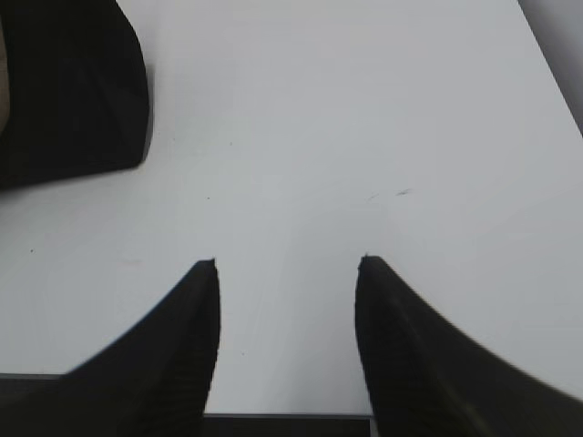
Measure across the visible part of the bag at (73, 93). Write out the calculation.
Real span: about 13.1 cm
Opposite edges: (10, 93), (148, 93)
Span in pixels = 148 - 10 = 138 px
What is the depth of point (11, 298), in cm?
34.7
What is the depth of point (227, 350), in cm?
32.0
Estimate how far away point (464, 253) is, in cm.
35.2
